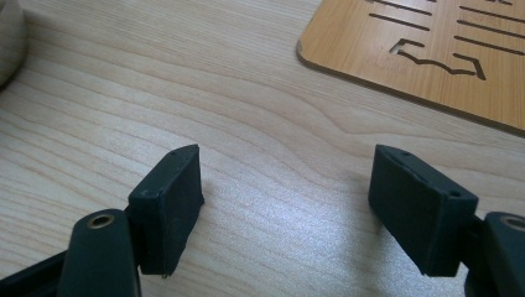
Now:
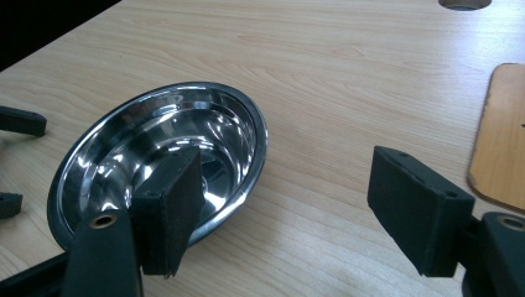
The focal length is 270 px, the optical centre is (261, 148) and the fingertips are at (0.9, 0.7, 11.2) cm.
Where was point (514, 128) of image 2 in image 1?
[354, 0]
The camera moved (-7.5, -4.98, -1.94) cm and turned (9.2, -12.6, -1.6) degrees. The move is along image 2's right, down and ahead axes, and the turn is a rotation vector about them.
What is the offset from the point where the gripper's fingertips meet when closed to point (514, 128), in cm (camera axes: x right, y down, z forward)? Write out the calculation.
In image 1: (354, 0)
Lens distortion: small
Without the rotation = (354, 0) rotated by (-9.2, 12.6, 1.6) degrees = (421, 44)
Shift in x = 421 - 514 = -93 px
Pixels from centre = 421 - 261 = 160 px
Depth = (focal length * move right - pixels from centre * move ahead) / shift = (270 * (-7.5) - 160 * (-1.94)) / (-93) = (-2025 - (-310.4)) / (-93) = -1714.6 / (-93) = 18.4 cm
Right of the camera ≈ 17.4 cm
Down from the camera ≈ -1.4 cm
From the fingertips = (right, down, depth) - fingertips = (17.4, -1.4, 18.4) - (0.9, 0.7, 11.2) = (16.5, -2.1, 7.2) cm
Between the fingers? no
